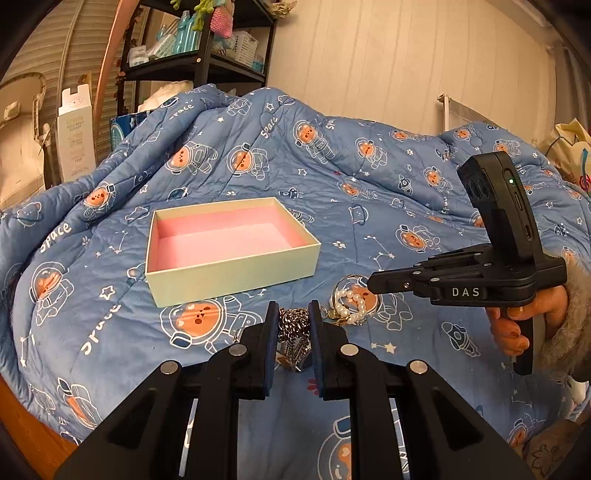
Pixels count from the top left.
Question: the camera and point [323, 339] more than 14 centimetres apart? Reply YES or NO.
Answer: NO.

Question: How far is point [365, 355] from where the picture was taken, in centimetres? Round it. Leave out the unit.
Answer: 8

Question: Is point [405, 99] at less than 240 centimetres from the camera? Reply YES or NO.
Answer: YES.

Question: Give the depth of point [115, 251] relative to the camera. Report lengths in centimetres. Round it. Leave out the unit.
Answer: 26

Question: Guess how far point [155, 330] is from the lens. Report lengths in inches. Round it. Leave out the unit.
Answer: 7

